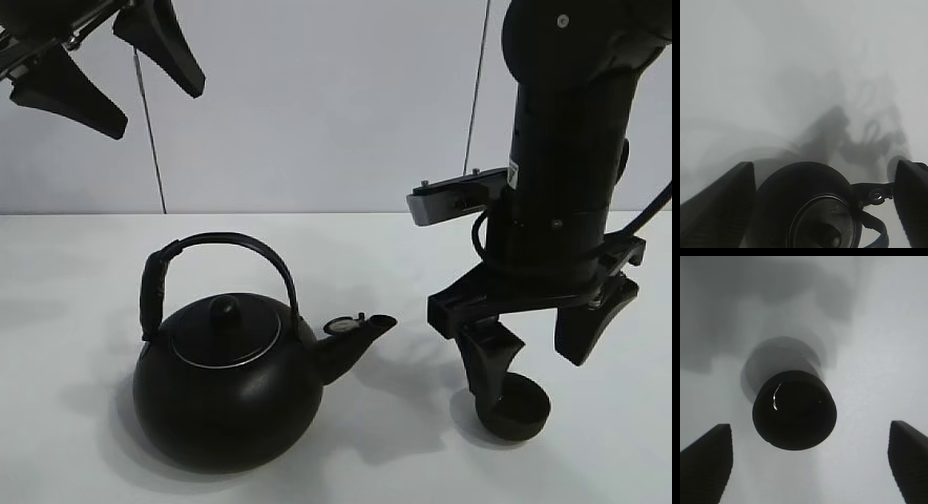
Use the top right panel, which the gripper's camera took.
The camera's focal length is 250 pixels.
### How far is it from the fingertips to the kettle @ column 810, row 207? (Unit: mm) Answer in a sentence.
The Euclidean distance from the gripper fingertips to the kettle @ column 810, row 207 is 148 millimeters.

